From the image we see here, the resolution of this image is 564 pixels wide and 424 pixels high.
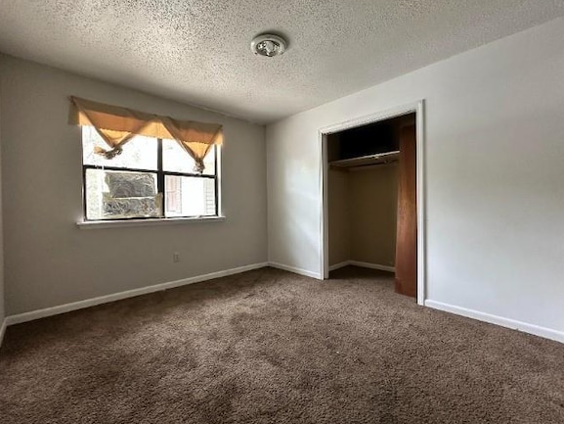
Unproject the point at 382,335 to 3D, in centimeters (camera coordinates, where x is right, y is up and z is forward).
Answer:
(78, -95, 213)

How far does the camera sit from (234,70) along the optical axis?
8.62 feet

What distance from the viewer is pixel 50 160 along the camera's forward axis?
255 centimetres

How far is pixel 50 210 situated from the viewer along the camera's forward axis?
2.55 m

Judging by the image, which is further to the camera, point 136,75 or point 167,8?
point 136,75

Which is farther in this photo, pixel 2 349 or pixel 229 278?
pixel 229 278

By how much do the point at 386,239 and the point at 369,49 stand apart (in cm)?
276

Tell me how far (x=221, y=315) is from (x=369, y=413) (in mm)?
1538

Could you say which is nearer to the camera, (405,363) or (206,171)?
(405,363)

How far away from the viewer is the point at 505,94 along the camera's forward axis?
2.17 metres

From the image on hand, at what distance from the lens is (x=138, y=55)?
7.66 ft

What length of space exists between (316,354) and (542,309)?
1.75 meters

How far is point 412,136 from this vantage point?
2.93m

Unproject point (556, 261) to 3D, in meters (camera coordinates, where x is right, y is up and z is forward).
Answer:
(2.01, -0.36, 2.00)

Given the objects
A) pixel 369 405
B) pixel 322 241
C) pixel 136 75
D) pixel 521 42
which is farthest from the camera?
pixel 322 241

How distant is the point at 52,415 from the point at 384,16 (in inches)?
121

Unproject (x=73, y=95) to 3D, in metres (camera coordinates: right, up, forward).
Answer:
(-2.07, 1.16, 2.66)

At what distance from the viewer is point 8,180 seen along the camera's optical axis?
2338 mm

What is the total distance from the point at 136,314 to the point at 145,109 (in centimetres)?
224

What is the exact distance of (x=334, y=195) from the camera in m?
4.38

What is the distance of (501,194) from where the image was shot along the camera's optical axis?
2.22 meters

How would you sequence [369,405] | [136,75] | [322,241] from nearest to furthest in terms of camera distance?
1. [369,405]
2. [136,75]
3. [322,241]

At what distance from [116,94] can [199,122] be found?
0.97 metres
